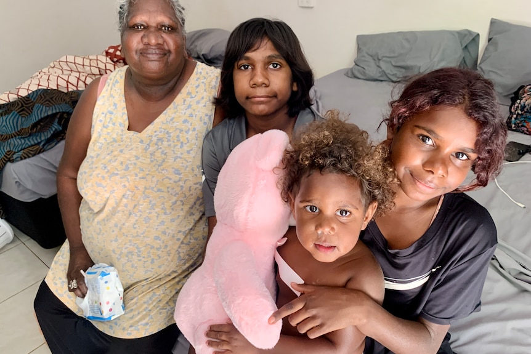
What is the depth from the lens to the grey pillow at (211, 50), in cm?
252.2
